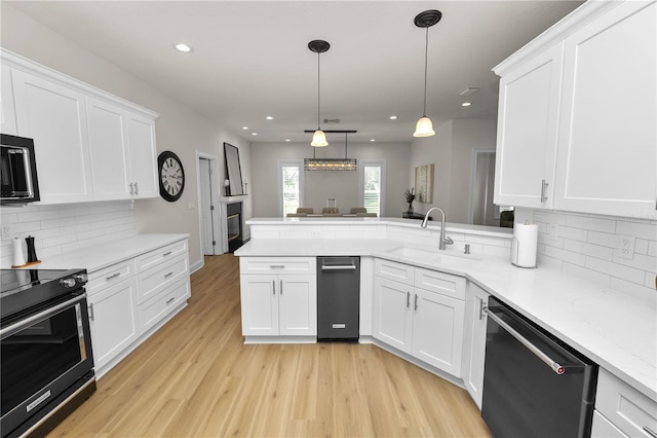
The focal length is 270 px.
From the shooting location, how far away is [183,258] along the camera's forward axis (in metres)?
3.21

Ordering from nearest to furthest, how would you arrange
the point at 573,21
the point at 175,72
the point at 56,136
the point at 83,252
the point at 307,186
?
1. the point at 573,21
2. the point at 56,136
3. the point at 83,252
4. the point at 175,72
5. the point at 307,186

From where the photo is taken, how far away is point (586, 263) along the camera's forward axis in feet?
5.58

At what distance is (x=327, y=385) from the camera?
2051mm

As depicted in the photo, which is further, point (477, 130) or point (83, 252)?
point (477, 130)

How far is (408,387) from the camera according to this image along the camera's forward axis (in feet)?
6.66

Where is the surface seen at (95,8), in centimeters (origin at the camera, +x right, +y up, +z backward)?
(-175, 158, -202)

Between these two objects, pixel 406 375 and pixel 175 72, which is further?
pixel 175 72

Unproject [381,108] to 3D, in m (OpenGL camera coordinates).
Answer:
(0.90, 1.88, -4.59)

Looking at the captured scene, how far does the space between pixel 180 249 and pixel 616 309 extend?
3.61 meters

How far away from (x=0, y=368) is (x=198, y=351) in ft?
4.25

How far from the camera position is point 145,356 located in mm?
2410

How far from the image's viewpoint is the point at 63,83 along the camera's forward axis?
203cm

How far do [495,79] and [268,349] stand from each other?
401 centimetres

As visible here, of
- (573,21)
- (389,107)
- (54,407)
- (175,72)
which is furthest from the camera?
(389,107)

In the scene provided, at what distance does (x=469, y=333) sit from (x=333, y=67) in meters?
2.87

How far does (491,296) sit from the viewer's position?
5.22 feet

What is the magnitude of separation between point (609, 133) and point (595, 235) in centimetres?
75

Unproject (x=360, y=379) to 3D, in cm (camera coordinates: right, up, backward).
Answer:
(25, -126, -211)

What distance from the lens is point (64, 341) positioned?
5.65ft

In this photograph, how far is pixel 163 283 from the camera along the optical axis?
2838 millimetres

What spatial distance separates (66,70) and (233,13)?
1.73 meters

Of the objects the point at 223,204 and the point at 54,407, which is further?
the point at 223,204
